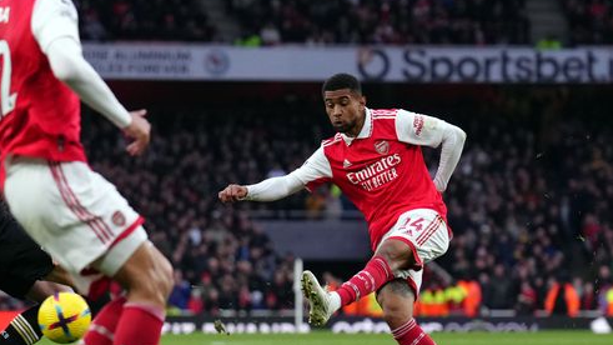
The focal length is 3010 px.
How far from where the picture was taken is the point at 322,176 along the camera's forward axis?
20.4 metres

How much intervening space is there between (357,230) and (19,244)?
57.0m

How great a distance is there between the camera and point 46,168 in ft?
41.0

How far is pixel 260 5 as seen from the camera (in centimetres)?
7858

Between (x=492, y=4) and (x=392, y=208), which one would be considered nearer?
(x=392, y=208)

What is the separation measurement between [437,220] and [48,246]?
7.17 meters

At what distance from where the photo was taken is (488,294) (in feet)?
212

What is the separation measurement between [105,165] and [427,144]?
53274mm

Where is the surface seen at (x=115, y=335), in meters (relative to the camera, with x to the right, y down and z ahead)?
(-0.80, 0.68, 12.62)

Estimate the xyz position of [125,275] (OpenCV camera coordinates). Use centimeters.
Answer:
(-76, 43, 1260)

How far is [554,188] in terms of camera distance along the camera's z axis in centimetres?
7606

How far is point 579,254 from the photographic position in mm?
70989

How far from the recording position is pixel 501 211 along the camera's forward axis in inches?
2885

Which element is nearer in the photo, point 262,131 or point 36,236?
point 36,236

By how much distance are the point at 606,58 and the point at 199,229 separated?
1270 cm

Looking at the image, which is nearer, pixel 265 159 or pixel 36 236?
pixel 36 236

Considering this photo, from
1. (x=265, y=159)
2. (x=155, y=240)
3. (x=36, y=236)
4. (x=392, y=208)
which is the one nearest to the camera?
(x=36, y=236)

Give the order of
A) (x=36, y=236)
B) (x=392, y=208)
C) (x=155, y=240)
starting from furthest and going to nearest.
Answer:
(x=155, y=240) → (x=392, y=208) → (x=36, y=236)

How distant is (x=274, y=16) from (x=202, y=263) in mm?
14763

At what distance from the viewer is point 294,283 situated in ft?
205

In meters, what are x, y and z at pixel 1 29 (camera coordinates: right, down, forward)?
(-1.27, -0.60, 12.52)

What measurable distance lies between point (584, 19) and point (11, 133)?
67566 mm

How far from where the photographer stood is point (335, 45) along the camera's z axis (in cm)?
7505
